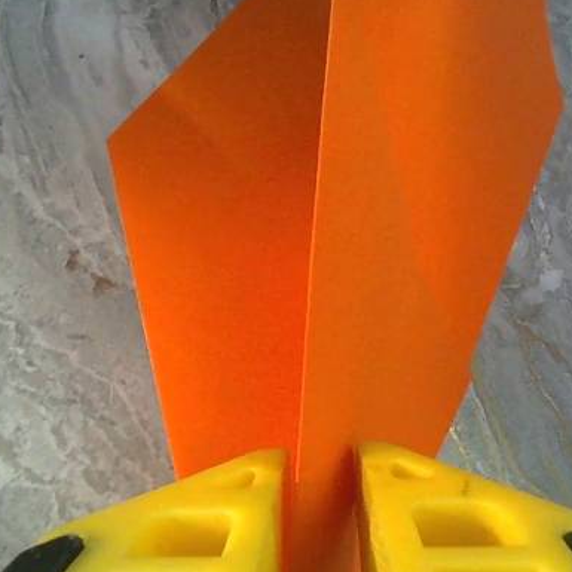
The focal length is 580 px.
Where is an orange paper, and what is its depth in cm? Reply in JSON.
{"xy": [378, 113], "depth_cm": 9.7}
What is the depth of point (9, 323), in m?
0.110
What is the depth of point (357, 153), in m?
0.094
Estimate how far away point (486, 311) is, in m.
0.143
